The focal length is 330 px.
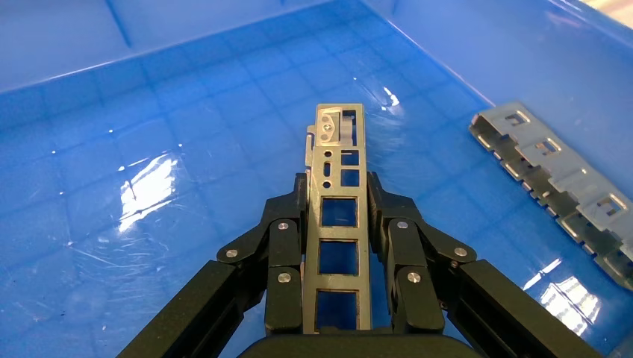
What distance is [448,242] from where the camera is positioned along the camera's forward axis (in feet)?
0.365

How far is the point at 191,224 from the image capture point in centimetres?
15.5

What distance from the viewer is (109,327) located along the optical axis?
0.130 metres

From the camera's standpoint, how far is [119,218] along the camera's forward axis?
0.155m

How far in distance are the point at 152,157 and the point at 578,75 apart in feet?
0.748

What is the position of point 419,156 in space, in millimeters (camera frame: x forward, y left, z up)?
(184, -58, 15)

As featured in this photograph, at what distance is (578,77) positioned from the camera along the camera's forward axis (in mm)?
167

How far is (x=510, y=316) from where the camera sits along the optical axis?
0.270 ft

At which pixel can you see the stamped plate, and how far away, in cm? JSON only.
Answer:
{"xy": [556, 191], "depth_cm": 16.4}

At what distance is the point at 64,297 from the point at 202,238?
59mm

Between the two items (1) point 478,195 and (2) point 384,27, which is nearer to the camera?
(1) point 478,195

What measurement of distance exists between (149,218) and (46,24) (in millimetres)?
130

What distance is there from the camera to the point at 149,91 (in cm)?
20.1

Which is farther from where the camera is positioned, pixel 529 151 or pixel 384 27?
pixel 384 27

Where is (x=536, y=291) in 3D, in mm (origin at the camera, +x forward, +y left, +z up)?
(146, -99, -50)

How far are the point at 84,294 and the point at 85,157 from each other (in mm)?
76

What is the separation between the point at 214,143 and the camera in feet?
0.595

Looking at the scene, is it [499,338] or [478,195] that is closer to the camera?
[499,338]
